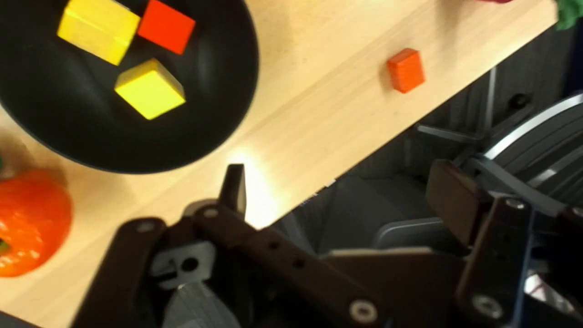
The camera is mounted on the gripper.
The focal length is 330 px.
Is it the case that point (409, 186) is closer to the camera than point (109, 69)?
No.
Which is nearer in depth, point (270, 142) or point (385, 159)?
Point (270, 142).
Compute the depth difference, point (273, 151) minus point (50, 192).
About 7.4 centimeters.
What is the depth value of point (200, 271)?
About 10.4 centimeters.
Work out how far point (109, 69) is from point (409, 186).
About 118.8 centimeters.
